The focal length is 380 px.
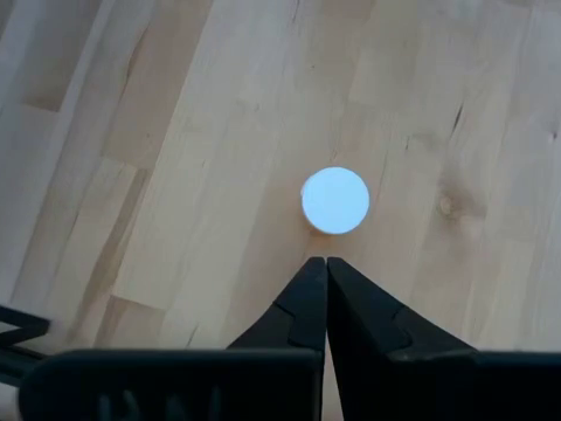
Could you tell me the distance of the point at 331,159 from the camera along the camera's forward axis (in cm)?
32.4

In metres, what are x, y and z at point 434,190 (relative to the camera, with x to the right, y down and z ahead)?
(0.132, -0.018, 0.322)

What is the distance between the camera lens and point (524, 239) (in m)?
0.317

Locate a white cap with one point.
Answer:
[334,200]

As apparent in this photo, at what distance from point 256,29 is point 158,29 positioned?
86mm

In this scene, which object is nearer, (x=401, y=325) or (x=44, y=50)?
(x=401, y=325)

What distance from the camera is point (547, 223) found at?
319 millimetres

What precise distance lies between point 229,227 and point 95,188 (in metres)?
0.116

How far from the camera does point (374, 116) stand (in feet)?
1.081

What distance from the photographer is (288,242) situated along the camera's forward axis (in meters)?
0.313

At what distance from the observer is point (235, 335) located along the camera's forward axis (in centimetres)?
30.3

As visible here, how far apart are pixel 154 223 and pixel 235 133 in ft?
0.331

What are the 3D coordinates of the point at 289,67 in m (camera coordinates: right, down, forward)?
(0.008, -0.126, 0.334)

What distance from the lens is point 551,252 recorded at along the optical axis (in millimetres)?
316

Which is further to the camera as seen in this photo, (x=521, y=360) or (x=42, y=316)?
(x=42, y=316)

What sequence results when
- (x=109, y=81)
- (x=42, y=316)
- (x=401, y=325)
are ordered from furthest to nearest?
1. (x=109, y=81)
2. (x=42, y=316)
3. (x=401, y=325)

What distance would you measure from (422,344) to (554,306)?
331 millimetres

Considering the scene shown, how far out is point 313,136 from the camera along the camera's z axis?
326 mm
